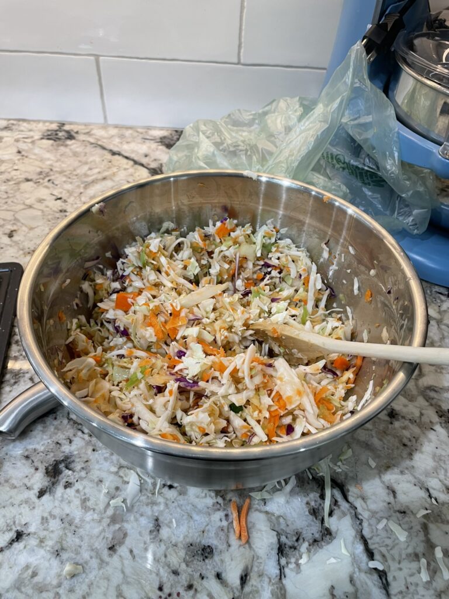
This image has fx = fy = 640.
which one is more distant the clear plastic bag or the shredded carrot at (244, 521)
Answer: the clear plastic bag
